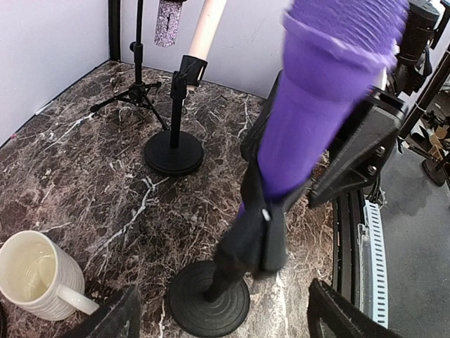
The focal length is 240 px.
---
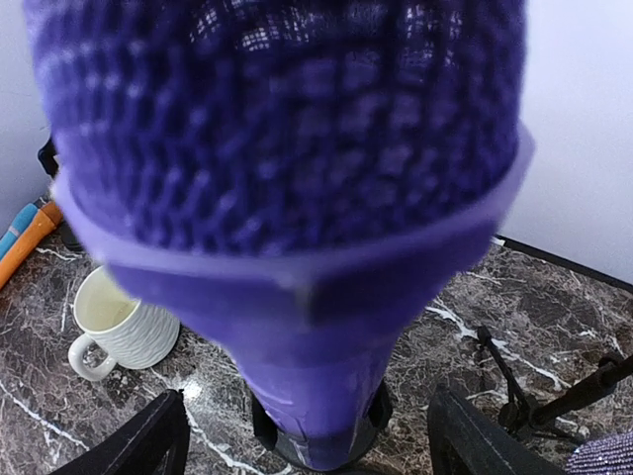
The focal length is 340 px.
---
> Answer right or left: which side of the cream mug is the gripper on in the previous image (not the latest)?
right
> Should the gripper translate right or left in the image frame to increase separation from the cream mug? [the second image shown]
right
